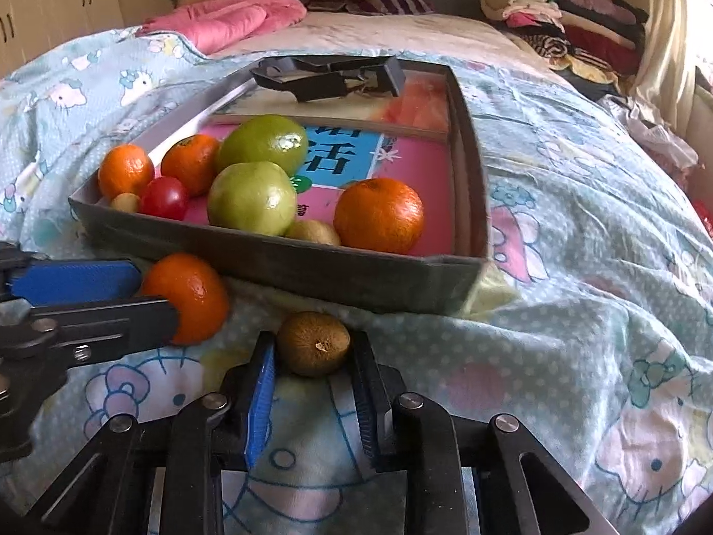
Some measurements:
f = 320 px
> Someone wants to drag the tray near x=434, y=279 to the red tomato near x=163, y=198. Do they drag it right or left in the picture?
left
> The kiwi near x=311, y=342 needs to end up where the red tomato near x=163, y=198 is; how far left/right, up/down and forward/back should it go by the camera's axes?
left 7.8 cm, up 6.1 cm, forward 3.9 cm
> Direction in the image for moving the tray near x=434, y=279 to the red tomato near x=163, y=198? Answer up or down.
up
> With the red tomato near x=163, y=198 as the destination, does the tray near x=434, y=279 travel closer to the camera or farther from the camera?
farther
